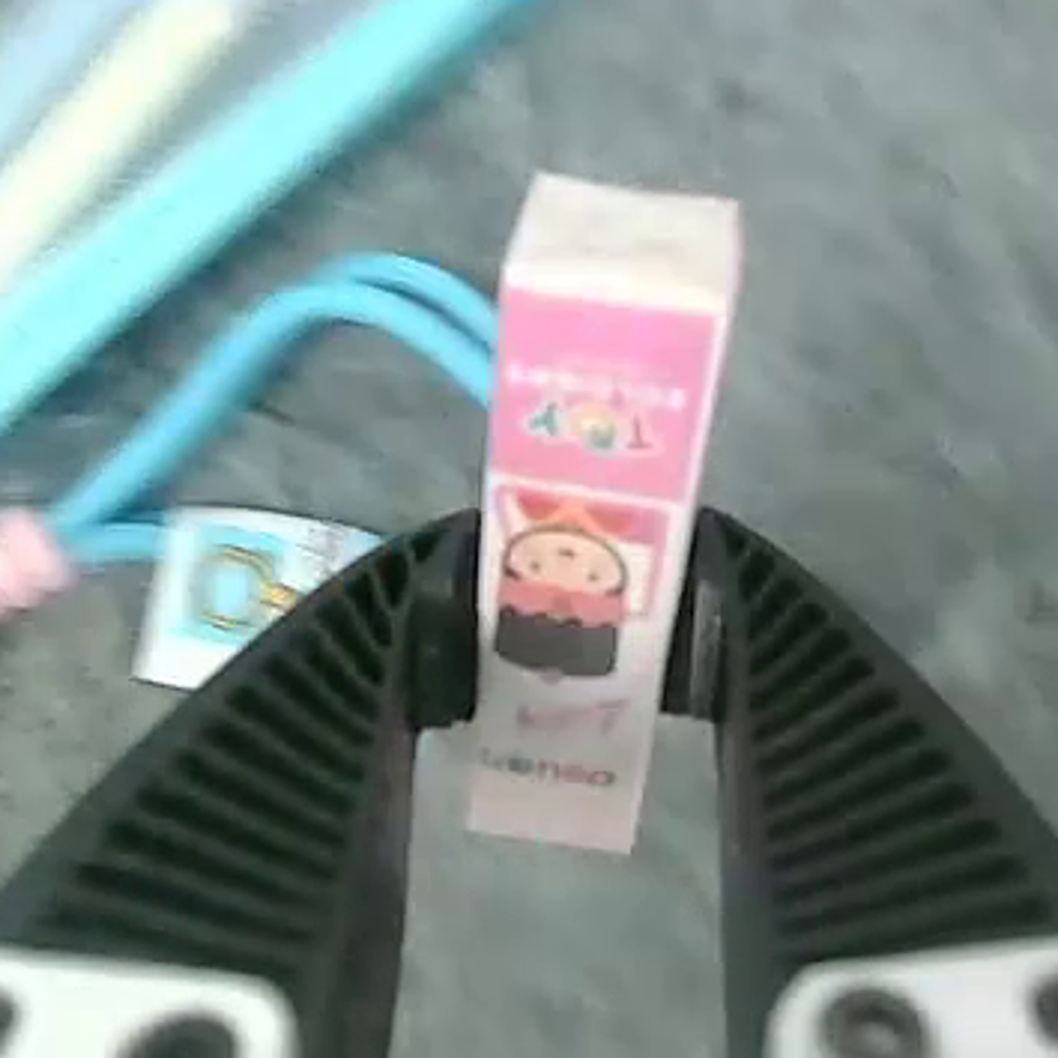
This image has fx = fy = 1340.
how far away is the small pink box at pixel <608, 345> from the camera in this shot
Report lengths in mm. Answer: 102 mm
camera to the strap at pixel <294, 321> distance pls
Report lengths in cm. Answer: 21.5 cm
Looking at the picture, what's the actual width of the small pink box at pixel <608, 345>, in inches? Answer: 0.7 in
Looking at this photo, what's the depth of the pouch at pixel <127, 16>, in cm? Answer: 22.3 cm
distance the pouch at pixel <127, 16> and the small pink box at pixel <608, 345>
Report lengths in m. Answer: 0.157 m
